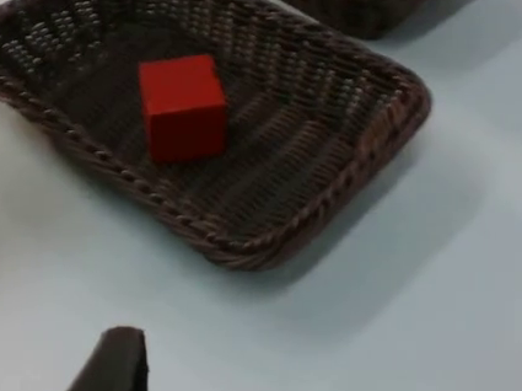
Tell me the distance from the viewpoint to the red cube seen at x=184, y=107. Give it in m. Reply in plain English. About 0.48 metres from the camera.
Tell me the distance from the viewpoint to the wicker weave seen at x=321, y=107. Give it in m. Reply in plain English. About 0.53 metres from the camera.
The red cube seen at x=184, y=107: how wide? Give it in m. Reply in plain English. Best guess: 0.05 metres.
